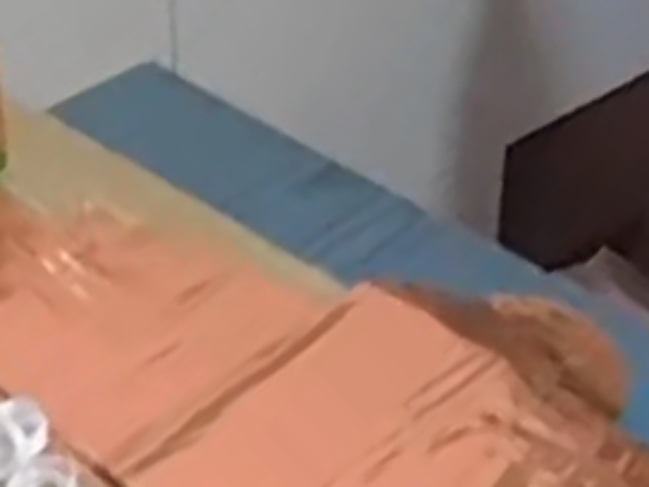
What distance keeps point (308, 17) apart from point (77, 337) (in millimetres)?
870

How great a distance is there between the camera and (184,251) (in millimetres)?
661

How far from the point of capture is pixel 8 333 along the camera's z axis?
2.061 feet

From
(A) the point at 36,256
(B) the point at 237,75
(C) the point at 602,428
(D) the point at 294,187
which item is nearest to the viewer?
(C) the point at 602,428

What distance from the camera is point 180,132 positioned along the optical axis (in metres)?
0.78

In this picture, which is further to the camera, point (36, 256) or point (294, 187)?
point (294, 187)

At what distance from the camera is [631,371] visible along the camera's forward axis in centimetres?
63.0

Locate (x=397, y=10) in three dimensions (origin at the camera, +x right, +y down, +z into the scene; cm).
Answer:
(7.3, -23.3, 150.2)

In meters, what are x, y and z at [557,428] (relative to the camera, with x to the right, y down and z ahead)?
(0.090, 0.071, 0.585)

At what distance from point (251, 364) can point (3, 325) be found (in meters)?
0.10

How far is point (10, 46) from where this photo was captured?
1490mm

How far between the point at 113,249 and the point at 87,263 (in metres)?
0.01

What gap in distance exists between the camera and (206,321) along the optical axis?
630 mm

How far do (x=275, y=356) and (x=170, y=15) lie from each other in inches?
33.30

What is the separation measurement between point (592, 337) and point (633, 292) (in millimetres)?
399

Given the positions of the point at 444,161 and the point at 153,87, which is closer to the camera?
the point at 153,87

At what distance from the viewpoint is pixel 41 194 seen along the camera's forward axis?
2.322 ft

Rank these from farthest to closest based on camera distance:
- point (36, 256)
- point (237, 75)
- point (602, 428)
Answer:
point (237, 75) > point (36, 256) > point (602, 428)

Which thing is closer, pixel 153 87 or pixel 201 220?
pixel 201 220

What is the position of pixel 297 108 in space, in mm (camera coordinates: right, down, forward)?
(-27, -134, 1496)

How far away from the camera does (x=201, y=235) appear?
677mm

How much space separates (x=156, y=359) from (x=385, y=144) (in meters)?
0.94

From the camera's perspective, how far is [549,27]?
164.7 cm
